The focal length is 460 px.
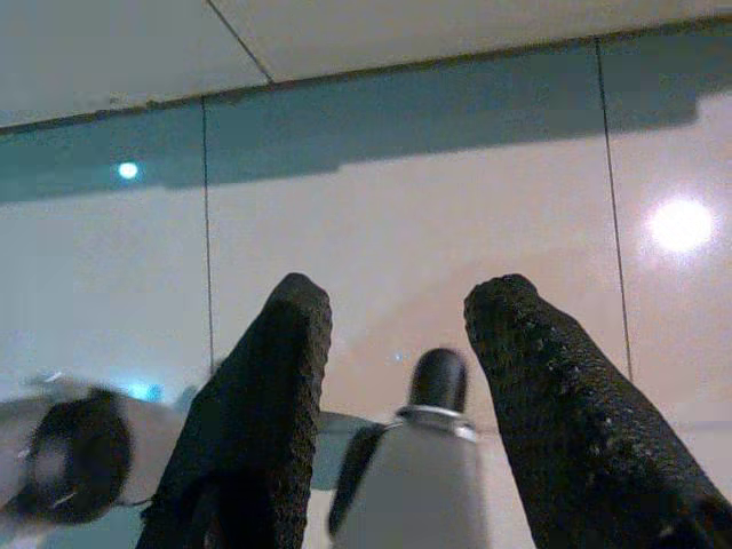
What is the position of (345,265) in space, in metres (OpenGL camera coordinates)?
(-0.026, 0.007, -0.656)

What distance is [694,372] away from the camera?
0.58 metres

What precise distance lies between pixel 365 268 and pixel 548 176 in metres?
0.28

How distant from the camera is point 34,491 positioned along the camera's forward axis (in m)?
0.27

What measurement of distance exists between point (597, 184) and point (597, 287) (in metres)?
0.14

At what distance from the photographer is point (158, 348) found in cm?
70.3

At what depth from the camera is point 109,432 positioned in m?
0.30

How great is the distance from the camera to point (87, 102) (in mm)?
691

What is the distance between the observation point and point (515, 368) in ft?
0.26

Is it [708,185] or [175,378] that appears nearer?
[708,185]

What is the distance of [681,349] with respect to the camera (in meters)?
0.58

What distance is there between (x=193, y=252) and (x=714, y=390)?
731 millimetres

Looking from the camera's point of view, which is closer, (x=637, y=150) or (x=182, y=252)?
(x=637, y=150)

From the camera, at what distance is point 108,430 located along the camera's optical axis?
0.30 meters

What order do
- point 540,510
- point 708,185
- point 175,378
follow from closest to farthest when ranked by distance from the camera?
point 540,510
point 708,185
point 175,378

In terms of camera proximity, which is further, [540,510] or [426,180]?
[426,180]

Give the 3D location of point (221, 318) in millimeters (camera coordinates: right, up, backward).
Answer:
(-212, -70, -686)

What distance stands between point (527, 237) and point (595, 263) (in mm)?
93

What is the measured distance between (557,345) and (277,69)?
666 millimetres

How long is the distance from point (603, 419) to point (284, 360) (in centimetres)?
4.6

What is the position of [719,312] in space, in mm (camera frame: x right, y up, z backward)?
(450, -52, -578)

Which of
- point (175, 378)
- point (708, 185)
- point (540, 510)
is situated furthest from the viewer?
point (175, 378)

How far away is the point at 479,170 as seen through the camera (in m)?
0.63
